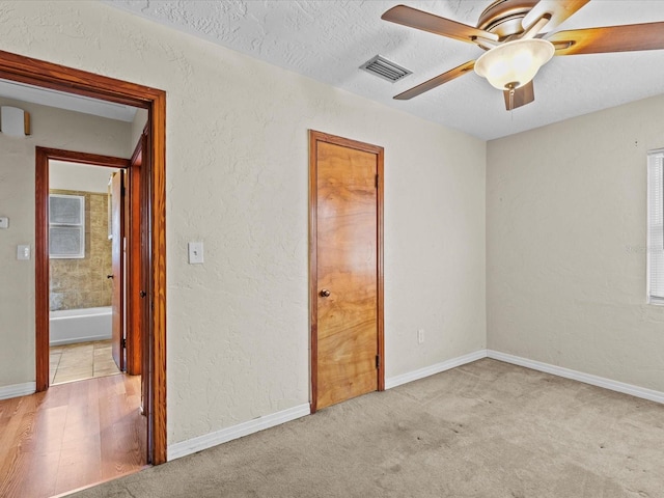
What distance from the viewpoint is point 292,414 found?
2.58 metres

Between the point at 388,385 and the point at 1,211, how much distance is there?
3.61 metres

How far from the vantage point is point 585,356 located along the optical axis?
3.35m

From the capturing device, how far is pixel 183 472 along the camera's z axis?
198 centimetres

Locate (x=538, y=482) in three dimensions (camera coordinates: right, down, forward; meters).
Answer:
(1.10, 1.24, 1.90)

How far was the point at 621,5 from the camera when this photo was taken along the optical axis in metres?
1.84

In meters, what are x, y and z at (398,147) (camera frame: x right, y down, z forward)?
(0.62, -0.93, 3.30)

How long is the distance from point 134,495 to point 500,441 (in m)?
2.14

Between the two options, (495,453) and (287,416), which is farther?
(287,416)

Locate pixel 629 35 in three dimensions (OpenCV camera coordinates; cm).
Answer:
(125, -90, 150)

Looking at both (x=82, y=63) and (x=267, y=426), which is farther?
(x=267, y=426)

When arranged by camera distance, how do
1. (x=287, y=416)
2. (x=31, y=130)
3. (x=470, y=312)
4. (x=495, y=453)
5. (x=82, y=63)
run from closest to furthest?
1. (x=82, y=63)
2. (x=495, y=453)
3. (x=287, y=416)
4. (x=31, y=130)
5. (x=470, y=312)

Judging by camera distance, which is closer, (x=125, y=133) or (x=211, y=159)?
(x=211, y=159)

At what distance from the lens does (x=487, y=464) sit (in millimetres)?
2062

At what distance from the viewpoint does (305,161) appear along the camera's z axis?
8.78 ft

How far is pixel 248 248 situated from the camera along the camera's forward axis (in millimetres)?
2396

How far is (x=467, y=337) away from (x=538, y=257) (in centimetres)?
113

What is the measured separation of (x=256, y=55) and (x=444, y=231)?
2410 mm

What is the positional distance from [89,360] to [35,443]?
6.48 feet

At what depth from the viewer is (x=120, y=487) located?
6.16ft

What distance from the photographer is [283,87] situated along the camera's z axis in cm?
255

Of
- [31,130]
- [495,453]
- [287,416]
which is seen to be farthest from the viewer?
[31,130]

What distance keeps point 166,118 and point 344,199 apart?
1397 millimetres
